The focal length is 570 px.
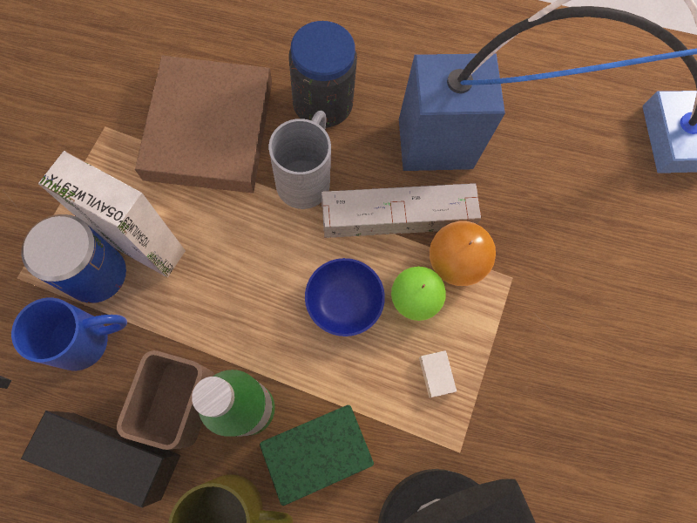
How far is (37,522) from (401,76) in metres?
0.70

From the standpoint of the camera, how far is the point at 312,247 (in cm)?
71.4

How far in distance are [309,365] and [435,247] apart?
0.671ft

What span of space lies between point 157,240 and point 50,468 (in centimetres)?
25.1

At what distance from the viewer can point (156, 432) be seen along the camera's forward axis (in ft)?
2.10

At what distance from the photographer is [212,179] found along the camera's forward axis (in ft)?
2.30

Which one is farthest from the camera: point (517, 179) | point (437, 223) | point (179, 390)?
point (517, 179)

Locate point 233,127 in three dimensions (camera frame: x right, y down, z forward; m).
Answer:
(-0.146, -0.170, 0.720)

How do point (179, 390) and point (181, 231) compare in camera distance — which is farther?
point (181, 231)

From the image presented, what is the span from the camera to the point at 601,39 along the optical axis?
0.83 m

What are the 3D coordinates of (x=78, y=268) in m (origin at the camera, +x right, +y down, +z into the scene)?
(-0.278, 0.007, 0.582)

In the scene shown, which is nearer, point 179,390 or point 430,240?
point 179,390

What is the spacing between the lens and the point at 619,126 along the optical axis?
0.79 meters

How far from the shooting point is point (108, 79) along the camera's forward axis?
772 mm

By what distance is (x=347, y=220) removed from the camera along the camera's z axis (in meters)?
0.69

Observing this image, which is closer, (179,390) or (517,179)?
(179,390)

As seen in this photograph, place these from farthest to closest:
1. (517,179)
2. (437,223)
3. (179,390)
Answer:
1. (517,179)
2. (437,223)
3. (179,390)

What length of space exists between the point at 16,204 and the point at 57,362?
0.24 meters

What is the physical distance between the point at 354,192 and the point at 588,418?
0.39m

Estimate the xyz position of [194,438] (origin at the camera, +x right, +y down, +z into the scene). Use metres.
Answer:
(-0.172, 0.197, 0.630)

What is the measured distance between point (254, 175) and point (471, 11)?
411 mm

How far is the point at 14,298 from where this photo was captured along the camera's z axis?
2.230ft

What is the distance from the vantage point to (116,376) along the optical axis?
2.162 ft
